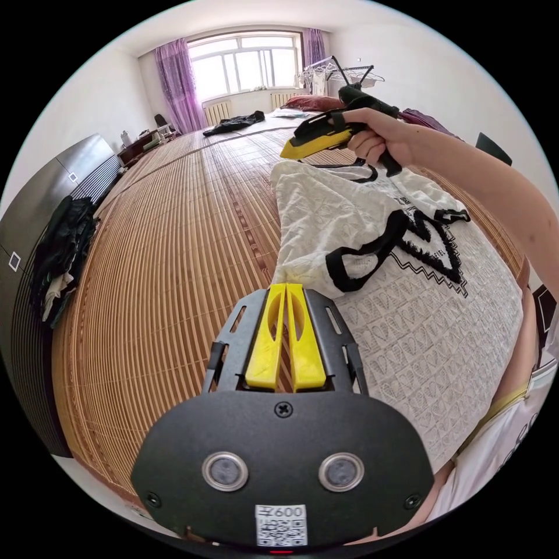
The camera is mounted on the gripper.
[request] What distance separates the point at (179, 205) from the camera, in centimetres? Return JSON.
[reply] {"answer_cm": 33.4}
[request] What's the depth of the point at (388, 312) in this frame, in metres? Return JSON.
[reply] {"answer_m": 0.183}
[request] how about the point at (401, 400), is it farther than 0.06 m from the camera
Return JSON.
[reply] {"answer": true}
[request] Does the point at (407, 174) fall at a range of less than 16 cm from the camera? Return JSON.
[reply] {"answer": false}
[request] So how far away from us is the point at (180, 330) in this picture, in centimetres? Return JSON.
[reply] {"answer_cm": 19.7}
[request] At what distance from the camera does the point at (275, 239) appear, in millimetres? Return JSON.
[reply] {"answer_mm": 258}
